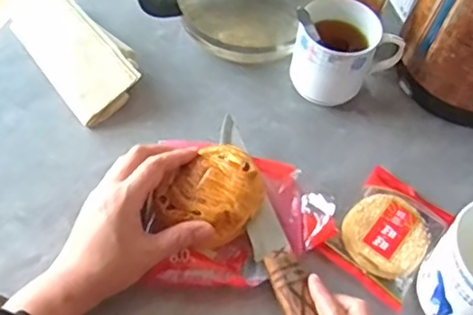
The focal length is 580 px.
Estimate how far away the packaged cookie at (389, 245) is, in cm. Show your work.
Edge pixels: (419, 193), (357, 282)
True span ≈ 9.7 cm
Apparent span = √((419 − 357)² + (282 − 193)²) = 108 px
Depth = focal length × true span ÷ apparent span = 580 × 9.7 ÷ 108 = 52.1 cm
